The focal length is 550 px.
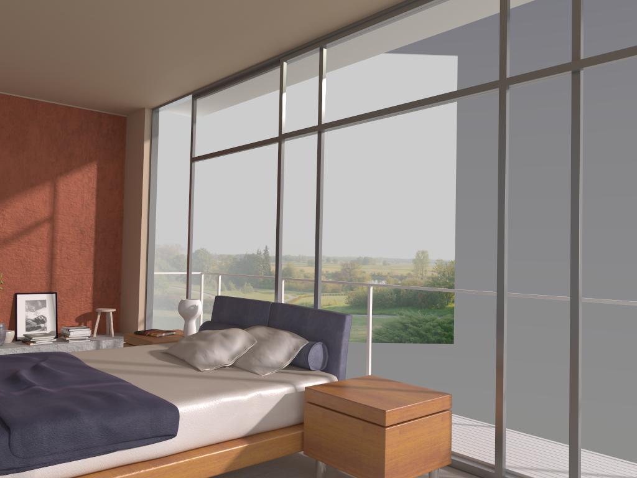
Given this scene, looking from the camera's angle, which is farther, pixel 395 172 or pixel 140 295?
pixel 395 172

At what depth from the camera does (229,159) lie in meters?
23.9

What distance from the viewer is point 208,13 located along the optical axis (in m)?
4.21

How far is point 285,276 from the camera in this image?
78.2 ft

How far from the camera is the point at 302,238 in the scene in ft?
78.5

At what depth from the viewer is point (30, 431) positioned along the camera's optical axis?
2315 mm

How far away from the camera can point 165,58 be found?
5.19 metres

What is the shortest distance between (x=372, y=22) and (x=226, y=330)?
8.34 ft

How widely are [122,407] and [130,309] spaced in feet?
15.4

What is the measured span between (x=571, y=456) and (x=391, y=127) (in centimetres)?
2215

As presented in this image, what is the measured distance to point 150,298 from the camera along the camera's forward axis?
6.95m

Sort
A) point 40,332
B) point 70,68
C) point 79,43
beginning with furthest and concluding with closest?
1. point 40,332
2. point 70,68
3. point 79,43

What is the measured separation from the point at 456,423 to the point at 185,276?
67.7 ft

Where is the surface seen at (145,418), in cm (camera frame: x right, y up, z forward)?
(-82, -86, 263)

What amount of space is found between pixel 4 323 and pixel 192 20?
13.3 feet

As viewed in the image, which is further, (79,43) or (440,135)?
(440,135)

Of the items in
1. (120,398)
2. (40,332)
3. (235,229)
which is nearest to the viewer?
(120,398)

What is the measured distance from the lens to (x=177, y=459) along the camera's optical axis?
107 inches

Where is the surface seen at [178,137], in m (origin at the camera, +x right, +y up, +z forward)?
(-6.04, 4.38, 23.88)

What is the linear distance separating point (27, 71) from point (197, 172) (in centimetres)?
1836

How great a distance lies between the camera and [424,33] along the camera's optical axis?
14.7 ft

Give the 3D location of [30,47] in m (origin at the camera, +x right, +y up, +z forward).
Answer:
(-2.61, 1.73, 4.99)
